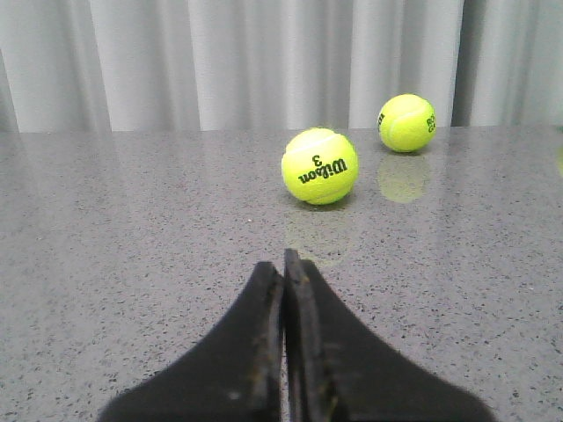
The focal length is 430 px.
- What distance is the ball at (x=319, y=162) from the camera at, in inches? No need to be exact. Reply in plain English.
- From where the picture was taken, the ball at (x=319, y=162) is about 15 in away.
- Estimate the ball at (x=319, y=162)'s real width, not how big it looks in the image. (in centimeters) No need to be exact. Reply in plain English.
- To fit around the ball at (x=319, y=162), the fingers should spread 7 cm.
